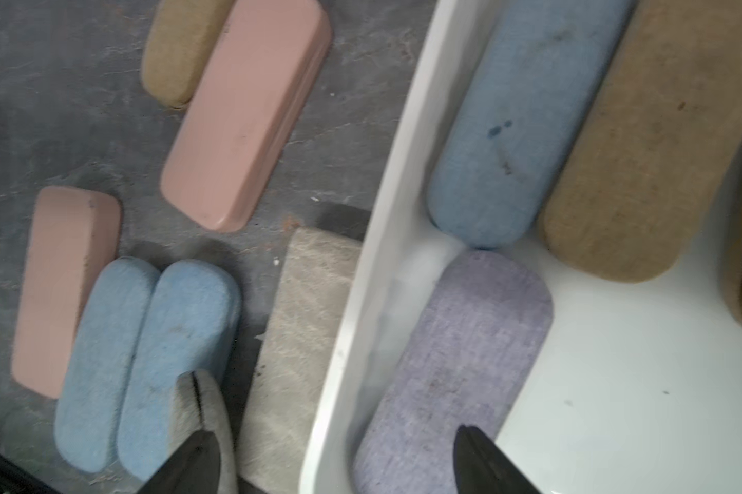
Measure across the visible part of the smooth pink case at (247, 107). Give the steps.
Real size ≈ 7.2 cm
Opposite edges: (198, 85), (292, 127)
Size in pixels = √((292 − 198)² + (127 − 85)²) = 103 px
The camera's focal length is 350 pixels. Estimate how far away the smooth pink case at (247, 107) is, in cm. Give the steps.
Distance from the camera = focal length × real size / size in pixels = 350 × 7.2 / 103 = 24.5 cm
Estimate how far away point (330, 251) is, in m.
0.211
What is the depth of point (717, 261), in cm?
18.0
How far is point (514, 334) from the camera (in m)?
0.176
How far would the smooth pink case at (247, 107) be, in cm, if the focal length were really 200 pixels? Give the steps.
Distance from the camera = focal length × real size / size in pixels = 200 × 7.2 / 103 = 14.0 cm
